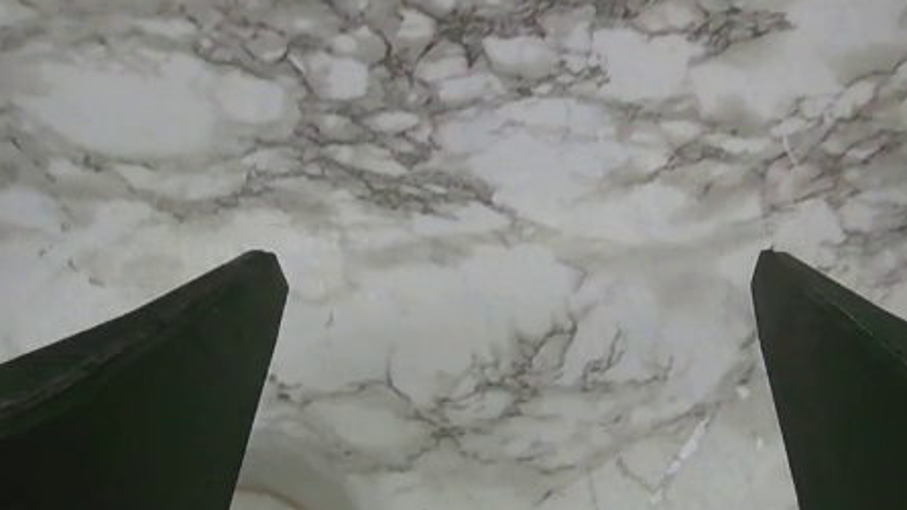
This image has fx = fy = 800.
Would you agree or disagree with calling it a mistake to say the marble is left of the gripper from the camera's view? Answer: disagree
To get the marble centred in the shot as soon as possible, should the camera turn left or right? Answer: left
